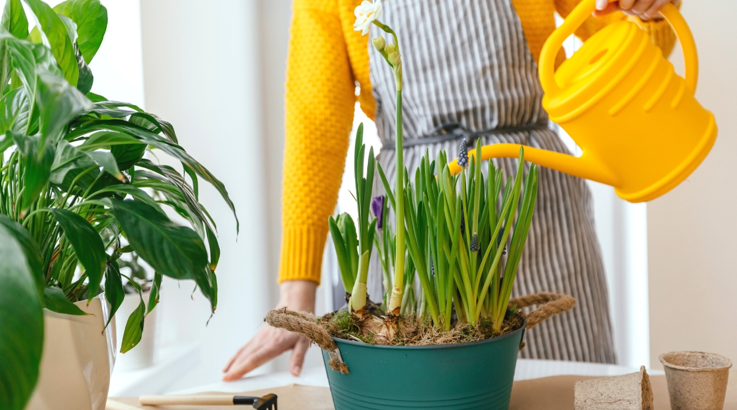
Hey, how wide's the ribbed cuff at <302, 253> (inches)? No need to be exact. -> 3
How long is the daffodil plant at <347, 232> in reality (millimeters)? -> 205
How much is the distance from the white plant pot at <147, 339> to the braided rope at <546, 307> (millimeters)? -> 943
